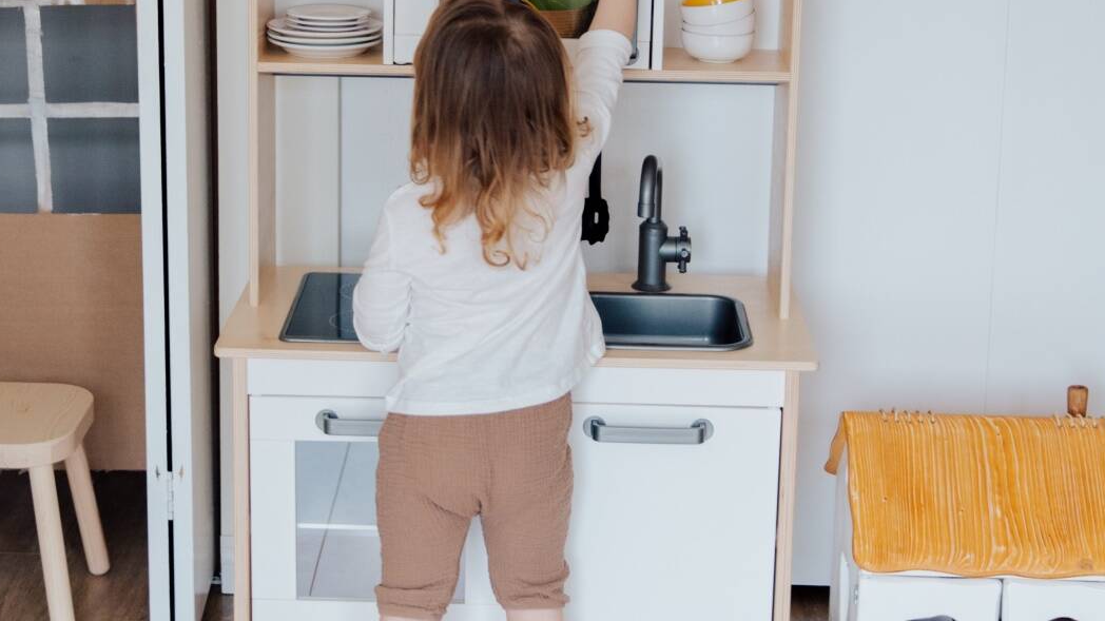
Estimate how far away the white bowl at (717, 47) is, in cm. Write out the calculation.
Edge pixels: (682, 43), (752, 45)
Physical span ≈ 11.5 cm
Span in the image = √((752 − 682)² + (45 − 43)²) = 70 px
Focal length ≈ 1530 px
Depth = focal length × physical span / span in the image = 1530 × 11.5 / 70 = 251.4 cm
